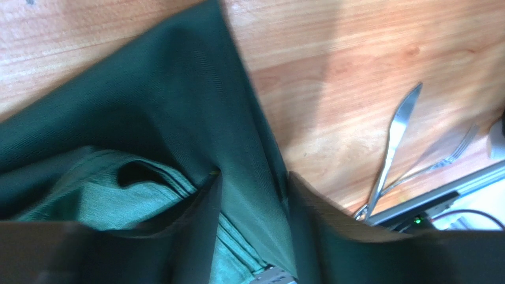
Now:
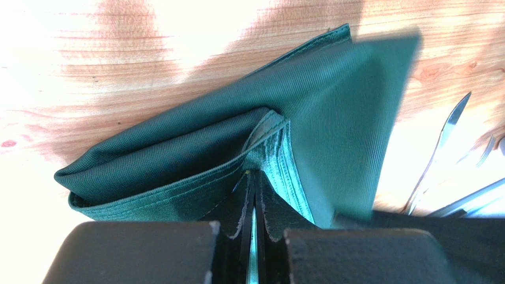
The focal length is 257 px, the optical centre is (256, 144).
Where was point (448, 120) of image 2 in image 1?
[396, 117]
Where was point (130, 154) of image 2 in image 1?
out of view
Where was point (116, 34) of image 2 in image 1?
out of view
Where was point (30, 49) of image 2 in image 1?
out of view
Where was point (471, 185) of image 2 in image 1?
[463, 169]
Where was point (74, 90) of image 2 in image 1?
out of view
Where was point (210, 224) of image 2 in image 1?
on the gripper
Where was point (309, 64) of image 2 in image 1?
[90, 94]
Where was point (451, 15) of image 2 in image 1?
out of view
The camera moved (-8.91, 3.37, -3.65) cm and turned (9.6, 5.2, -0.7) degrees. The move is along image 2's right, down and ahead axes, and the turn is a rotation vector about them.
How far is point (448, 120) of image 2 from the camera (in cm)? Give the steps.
Same point in image 1: (396, 117)
Lens distortion: small
Without the rotation = (396, 117) rotated by (-9.6, -5.2, 0.7) degrees = (367, 162)
Disparity in x = 367 − 448 = -81 px
Pixels from centre = 367 − 256 = 111 px
Depth = (focal length × move right − pixels from centre × move ahead) ÷ disparity = (257 × (-8.91) − 111 × (-3.65)) ÷ (-81) = (-2289.87 − (-405.15)) ÷ (-81) = -1884.72 ÷ (-81) = 23.3 cm
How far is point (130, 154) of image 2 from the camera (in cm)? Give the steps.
Same point in image 1: out of view, so can't triangulate
Depth by eye ≈ 10.7 cm
